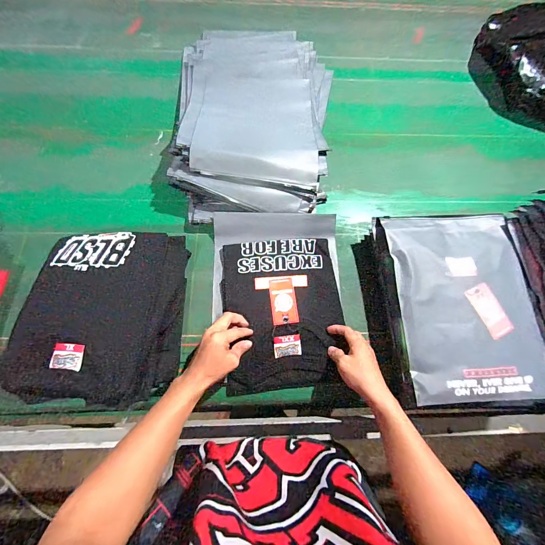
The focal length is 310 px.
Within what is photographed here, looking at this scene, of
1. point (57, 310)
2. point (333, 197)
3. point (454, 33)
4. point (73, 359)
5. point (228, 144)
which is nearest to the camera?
point (73, 359)

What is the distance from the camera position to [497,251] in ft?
1.889

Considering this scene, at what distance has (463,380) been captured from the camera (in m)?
0.498

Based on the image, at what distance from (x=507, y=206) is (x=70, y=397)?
34.84 inches

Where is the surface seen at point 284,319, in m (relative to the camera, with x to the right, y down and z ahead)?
(0.024, 0.089, 0.596)

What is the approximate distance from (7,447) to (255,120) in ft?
2.606

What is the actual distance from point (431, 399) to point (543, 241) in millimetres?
342

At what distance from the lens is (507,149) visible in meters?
0.635

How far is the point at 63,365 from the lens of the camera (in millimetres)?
484

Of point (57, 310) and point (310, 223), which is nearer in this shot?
point (57, 310)

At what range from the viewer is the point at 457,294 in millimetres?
539

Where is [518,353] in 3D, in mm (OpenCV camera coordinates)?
(416, 136, 519)

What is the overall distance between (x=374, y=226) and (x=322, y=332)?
0.231 metres

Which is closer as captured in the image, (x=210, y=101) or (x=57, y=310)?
(x=57, y=310)

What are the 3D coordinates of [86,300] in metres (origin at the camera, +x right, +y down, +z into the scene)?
(-0.325, 0.048, 0.546)

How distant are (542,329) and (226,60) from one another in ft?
2.973

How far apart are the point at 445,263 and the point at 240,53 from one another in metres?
0.721

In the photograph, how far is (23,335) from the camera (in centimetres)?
52.7

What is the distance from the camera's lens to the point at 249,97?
0.755 metres

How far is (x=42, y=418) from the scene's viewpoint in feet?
1.680

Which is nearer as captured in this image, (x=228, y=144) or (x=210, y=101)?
(x=228, y=144)

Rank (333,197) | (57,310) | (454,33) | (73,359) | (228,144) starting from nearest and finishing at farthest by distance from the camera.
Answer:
1. (73,359)
2. (57,310)
3. (228,144)
4. (333,197)
5. (454,33)

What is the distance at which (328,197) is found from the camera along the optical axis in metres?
0.701
